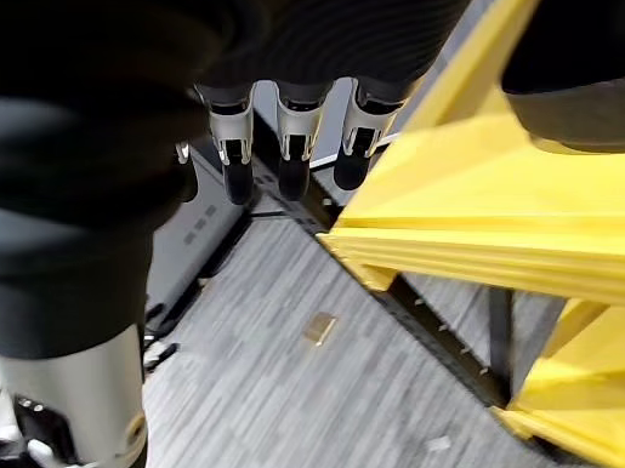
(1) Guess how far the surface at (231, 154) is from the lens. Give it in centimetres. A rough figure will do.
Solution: 17
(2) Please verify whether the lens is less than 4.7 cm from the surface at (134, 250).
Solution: Nope.
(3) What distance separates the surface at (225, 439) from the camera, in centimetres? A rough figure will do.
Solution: 113
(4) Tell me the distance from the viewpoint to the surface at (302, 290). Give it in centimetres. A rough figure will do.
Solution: 136
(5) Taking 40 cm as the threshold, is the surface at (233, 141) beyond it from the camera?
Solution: Nope.
